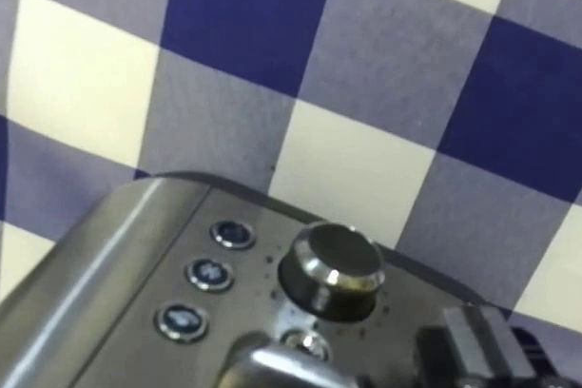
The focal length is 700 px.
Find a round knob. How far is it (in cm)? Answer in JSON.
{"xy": [333, 278], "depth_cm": 16.1}
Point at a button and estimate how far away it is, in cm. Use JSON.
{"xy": [181, 320], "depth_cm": 15.4}
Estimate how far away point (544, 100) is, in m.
0.201
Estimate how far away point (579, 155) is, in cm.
20.7
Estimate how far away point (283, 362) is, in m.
0.133
